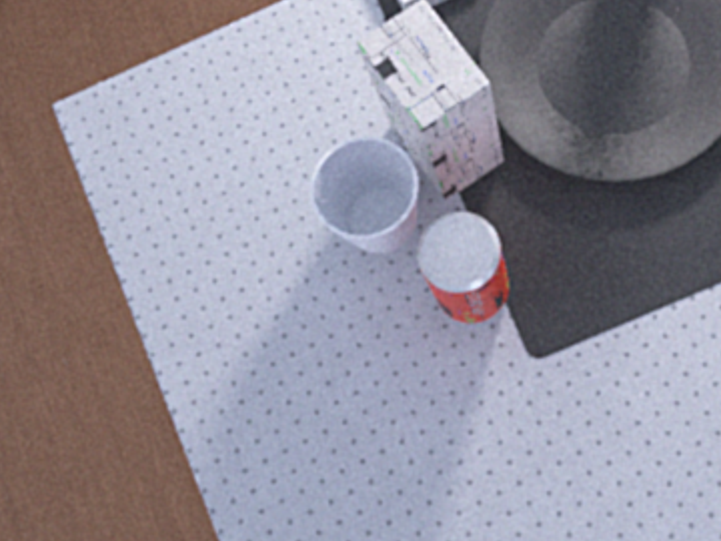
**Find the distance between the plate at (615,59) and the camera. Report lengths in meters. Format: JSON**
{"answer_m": 1.025}

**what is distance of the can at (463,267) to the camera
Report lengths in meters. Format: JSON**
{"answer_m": 0.877}

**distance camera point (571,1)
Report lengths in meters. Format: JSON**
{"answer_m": 1.047}

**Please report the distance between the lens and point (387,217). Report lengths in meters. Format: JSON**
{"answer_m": 1.026}

